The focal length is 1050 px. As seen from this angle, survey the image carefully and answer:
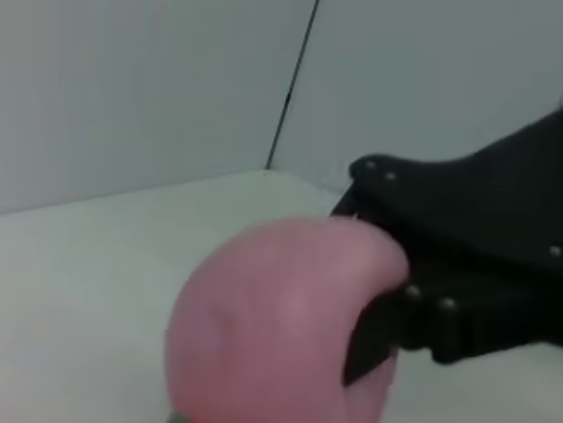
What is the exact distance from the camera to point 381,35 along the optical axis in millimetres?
878

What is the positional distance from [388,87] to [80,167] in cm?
30.9

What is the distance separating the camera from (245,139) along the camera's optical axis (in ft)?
2.842

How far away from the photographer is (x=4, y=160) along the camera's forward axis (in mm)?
610

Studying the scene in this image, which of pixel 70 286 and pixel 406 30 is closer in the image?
pixel 70 286

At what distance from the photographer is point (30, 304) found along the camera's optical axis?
1.706 ft

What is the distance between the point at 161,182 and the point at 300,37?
19.7 cm

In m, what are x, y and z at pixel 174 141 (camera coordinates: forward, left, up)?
(0.770, 0.079, 0.052)

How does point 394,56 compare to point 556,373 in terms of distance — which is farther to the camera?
point 394,56

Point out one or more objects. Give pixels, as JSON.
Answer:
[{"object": "peach", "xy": [262, 373]}]

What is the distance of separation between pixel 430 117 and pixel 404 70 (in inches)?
1.75

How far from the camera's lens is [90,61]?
0.645 metres

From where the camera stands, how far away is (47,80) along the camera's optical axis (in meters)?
0.618

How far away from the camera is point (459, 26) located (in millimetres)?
850

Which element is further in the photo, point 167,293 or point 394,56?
point 394,56

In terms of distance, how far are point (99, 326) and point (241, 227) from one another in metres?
0.231

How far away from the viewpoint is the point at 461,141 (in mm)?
863

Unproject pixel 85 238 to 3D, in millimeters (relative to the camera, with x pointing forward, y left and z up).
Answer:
(629, 117, -16)
